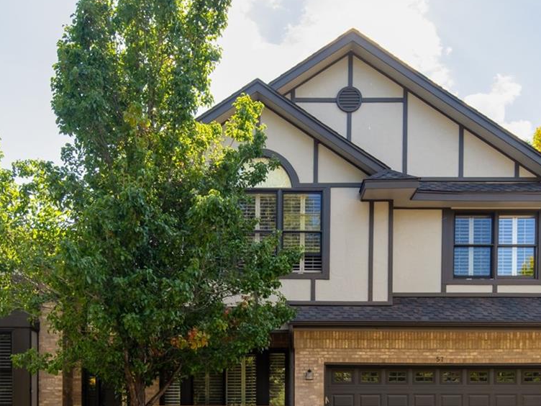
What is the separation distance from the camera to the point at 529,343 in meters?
12.1

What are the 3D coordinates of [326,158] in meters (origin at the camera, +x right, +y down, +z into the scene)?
(1.22, -0.97, 12.63)

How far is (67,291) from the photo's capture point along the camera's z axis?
299 inches

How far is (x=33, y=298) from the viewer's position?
27.3 ft

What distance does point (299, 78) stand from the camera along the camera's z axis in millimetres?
13617

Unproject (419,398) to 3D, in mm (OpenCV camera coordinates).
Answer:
(3174, 4180, 12180)

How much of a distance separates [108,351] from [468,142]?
32.0ft

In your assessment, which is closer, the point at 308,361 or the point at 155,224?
the point at 155,224

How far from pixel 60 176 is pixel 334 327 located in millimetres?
6499

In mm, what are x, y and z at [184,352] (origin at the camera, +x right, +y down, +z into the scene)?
(-1184, 2052, 7790)

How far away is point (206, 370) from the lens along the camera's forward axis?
8.05m

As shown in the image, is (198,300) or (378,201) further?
(378,201)

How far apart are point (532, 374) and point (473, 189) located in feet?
13.7

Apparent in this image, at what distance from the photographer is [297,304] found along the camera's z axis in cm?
1237

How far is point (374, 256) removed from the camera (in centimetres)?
1251

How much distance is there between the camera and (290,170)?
1255cm

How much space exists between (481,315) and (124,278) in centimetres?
806

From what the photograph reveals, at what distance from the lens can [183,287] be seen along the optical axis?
6.97m

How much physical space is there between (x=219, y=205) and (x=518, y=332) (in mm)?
8177

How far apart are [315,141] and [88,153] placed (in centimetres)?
589

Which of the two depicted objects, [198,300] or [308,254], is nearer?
[198,300]
